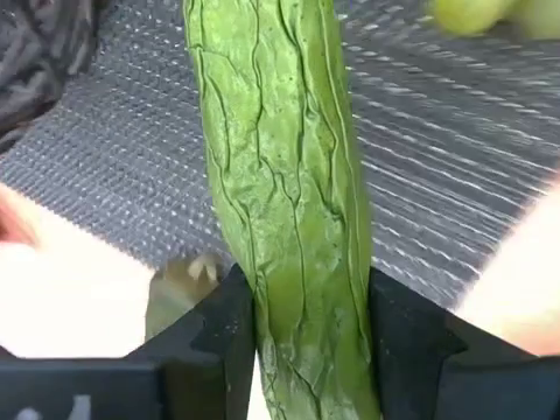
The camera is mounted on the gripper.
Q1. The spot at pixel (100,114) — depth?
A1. about 19 centimetres

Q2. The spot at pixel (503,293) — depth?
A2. about 15 centimetres

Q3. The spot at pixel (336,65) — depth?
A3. about 8 centimetres

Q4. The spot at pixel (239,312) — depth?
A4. about 7 centimetres

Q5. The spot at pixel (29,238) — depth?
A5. about 26 centimetres

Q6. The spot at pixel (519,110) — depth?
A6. about 13 centimetres

